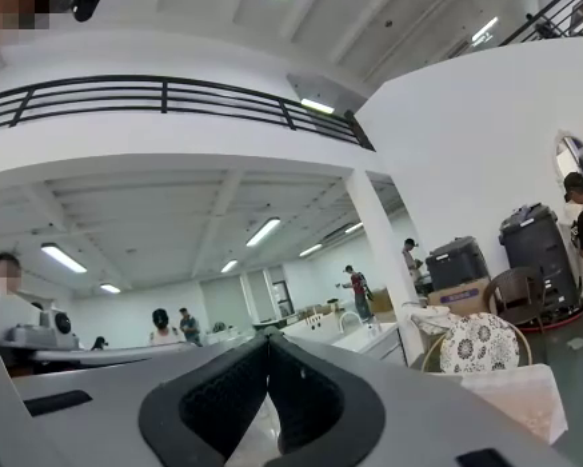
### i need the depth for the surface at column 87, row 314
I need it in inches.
The camera sees the surface at column 87, row 314 at a depth of 135.6 in.

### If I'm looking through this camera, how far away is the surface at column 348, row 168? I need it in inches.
Relative to the camera, the surface at column 348, row 168 sits at a depth of 93.0 in.

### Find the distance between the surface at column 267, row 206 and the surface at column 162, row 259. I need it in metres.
Going straight from the surface at column 267, row 206 to the surface at column 162, row 259 covers 2.553 m.

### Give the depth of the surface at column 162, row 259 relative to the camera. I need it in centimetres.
The surface at column 162, row 259 appears at a camera distance of 365.5 cm.

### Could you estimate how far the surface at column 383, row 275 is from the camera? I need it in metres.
Measured from the camera, the surface at column 383, row 275 is 2.231 m away.

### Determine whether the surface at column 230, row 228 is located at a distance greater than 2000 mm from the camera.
yes

